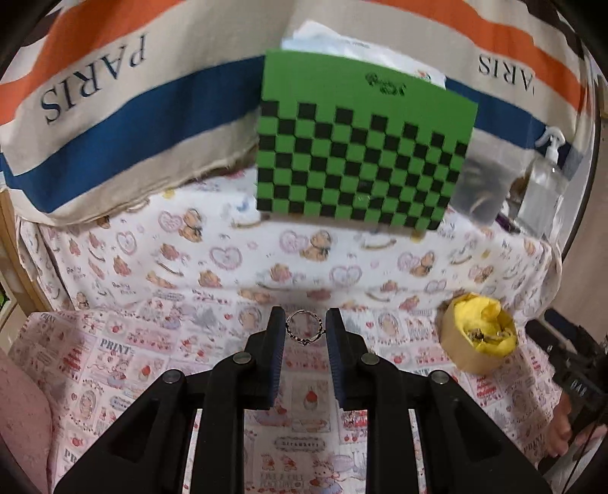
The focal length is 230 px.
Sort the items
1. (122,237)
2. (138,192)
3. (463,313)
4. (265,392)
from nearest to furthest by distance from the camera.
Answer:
(265,392) → (138,192) → (122,237) → (463,313)

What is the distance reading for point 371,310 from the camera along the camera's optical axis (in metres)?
0.295

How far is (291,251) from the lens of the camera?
9.35 inches

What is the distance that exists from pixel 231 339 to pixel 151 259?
5.38 inches

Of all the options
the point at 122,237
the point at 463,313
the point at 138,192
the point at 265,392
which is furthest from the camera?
the point at 463,313

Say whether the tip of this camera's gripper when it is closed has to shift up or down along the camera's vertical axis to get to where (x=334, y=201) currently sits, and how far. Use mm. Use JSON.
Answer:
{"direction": "up", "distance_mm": 78}

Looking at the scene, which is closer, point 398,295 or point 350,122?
point 350,122

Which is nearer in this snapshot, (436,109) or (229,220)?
(436,109)

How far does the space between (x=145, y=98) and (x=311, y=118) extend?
14.5cm

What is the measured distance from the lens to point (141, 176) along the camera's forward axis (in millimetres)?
181

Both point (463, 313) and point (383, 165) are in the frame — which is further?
point (463, 313)

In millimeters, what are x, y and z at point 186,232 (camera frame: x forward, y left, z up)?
(224, 122, 22)

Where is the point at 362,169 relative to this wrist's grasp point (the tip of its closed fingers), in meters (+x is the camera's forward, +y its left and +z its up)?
(0.038, -0.047, 0.100)

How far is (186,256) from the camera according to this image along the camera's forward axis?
241mm

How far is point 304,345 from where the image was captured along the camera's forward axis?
243mm

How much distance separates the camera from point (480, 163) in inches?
8.29

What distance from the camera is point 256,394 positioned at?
0.063m

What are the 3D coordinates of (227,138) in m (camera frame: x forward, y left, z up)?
(0.210, 0.077, 0.118)

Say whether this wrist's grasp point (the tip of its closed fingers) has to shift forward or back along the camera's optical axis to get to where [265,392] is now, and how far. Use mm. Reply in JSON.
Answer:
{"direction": "back", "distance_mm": 66}

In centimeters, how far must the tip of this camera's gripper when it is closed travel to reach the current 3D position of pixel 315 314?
15.9

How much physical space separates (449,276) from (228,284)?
0.285m

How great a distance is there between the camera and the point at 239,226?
0.724 feet

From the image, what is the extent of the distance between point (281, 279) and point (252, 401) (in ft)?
0.642

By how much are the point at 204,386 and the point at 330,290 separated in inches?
8.67

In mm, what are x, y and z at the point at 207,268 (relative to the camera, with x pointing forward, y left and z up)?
(249, 107, -17)

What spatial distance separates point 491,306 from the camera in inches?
10.18
